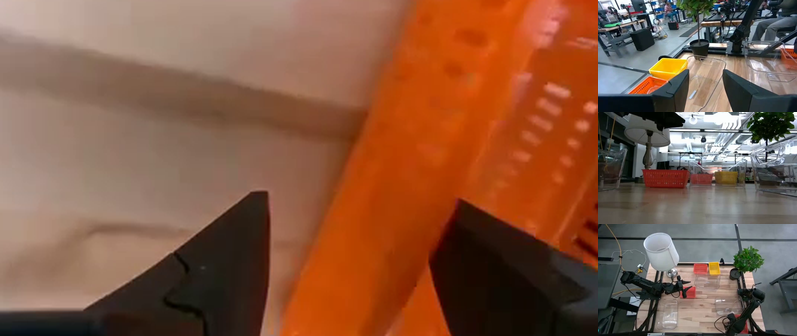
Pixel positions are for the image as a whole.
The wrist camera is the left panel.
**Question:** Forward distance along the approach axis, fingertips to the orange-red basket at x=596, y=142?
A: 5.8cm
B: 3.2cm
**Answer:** A

